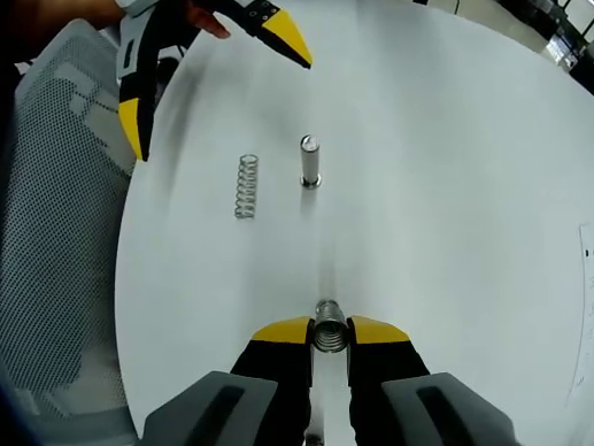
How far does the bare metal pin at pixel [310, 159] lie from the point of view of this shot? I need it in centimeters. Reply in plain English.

By my estimate, the bare metal pin at pixel [310, 159] is 14.7 cm from the camera.

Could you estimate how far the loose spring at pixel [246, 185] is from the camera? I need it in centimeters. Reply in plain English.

From where the picture was taken, the loose spring at pixel [246, 185] is about 19.9 cm away.

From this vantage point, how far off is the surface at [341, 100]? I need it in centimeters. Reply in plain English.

The range from the camera to the surface at [341, 100] is 21.7 cm.

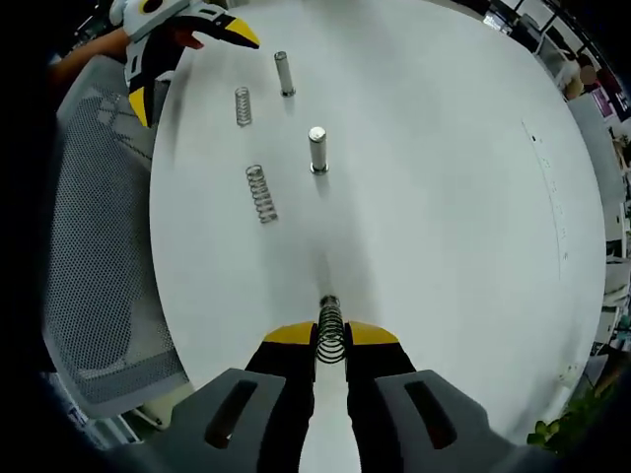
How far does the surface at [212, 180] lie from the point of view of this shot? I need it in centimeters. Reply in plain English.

By my estimate, the surface at [212, 180] is 18.2 cm from the camera.

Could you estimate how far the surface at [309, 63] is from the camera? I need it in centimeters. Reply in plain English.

From where the picture was taken, the surface at [309, 63] is about 19.9 cm away.

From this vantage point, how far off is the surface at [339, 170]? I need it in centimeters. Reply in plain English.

The range from the camera to the surface at [339, 170] is 18.0 cm.

